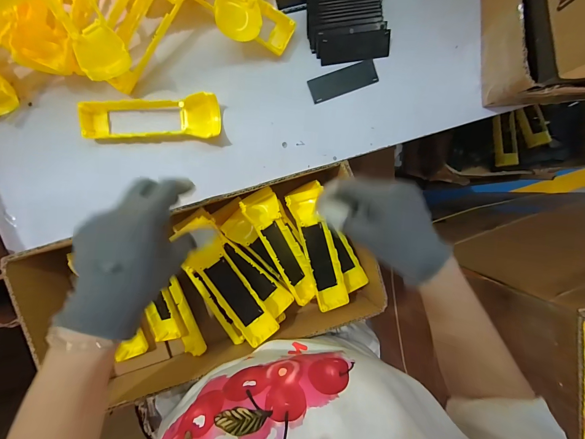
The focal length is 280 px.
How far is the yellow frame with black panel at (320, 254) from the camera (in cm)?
38.2
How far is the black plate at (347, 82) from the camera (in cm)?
36.7
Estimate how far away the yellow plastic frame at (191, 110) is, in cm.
34.4
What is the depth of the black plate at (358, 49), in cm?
35.9
